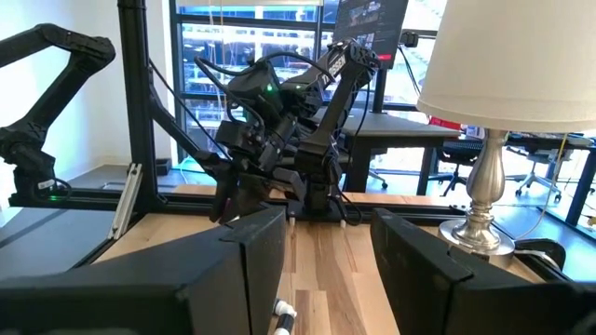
The spot at pixel (319, 259) — depth?
Answer:
509 mm
Estimate how far the spot at pixel (500, 140) lies from the spot at pixel (437, 167) in the physical scene.
Answer:
3092 mm
How much further away from here is the spot at pixel (524, 258) than the spot at pixel (258, 128)?
Answer:
93 mm
What distance is the spot at pixel (61, 141) from the camera at?
Answer:
2863 mm
